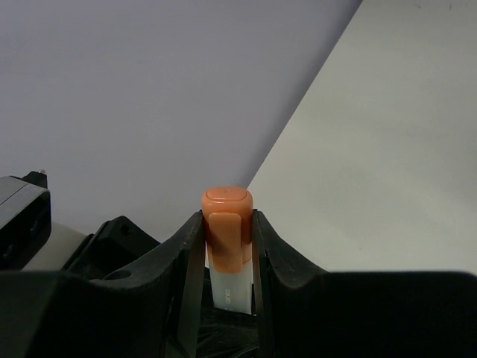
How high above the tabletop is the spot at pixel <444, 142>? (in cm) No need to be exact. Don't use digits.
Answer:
Zero centimetres
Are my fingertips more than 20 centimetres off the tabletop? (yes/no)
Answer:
Yes
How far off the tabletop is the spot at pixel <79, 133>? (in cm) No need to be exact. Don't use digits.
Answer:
Thirty-two centimetres
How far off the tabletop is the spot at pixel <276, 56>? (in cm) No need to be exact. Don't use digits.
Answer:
Nine centimetres
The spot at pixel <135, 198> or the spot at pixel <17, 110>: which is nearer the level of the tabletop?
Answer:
The spot at pixel <135, 198>
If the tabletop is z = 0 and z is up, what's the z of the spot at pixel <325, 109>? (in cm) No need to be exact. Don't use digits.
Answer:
Zero centimetres
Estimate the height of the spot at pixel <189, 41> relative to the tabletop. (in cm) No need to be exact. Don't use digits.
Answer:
Twenty-four centimetres
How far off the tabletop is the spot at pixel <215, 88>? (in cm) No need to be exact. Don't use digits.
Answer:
Sixteen centimetres
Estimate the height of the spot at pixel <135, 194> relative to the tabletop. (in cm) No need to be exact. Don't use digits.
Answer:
Nineteen centimetres
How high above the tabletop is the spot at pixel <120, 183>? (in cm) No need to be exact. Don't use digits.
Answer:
Twenty-three centimetres
